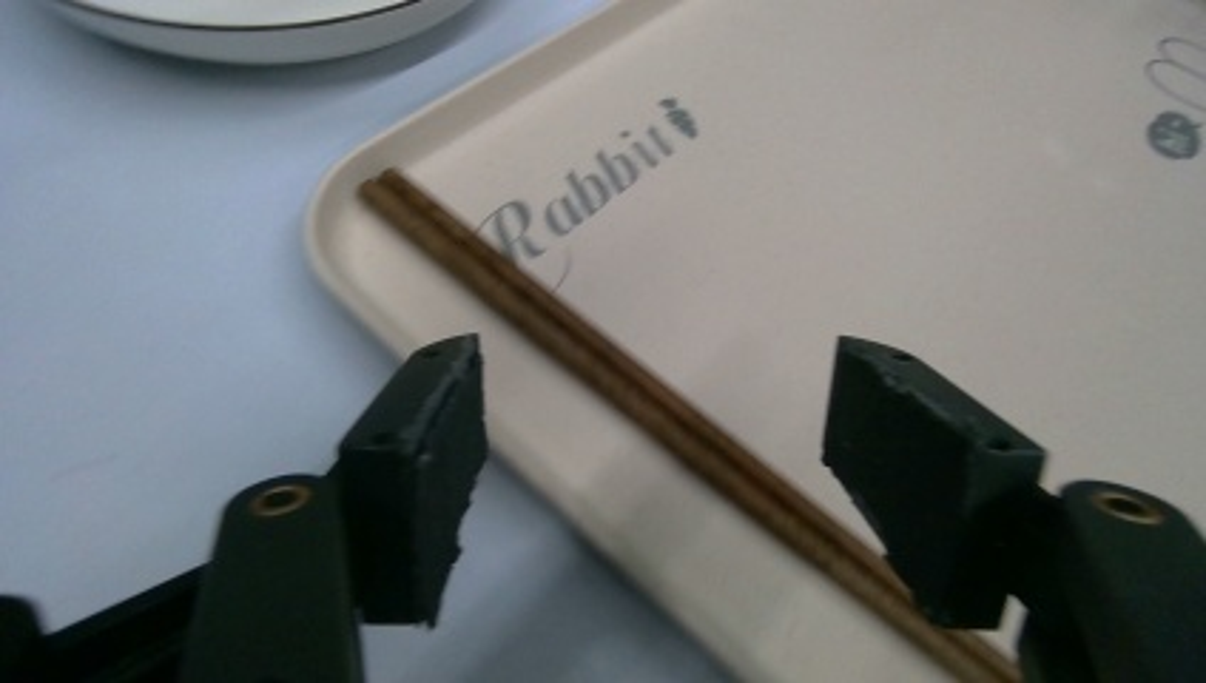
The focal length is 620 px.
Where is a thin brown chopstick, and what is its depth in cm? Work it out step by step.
Pixel: (558, 331)
Edges: (671, 454), (702, 417)
Span in the image = sqrt((702 - 671)**2 + (454 - 417)**2) = 48 px
Actual span ~ 1.2 cm
Depth = focal length * actual span / span in the image = 620 * 1.2 / 48 = 15.5 cm
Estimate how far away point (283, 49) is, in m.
0.179
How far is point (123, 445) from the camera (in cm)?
14.0
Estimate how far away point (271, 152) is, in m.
0.188
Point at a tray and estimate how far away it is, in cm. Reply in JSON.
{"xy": [777, 177], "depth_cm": 20.1}
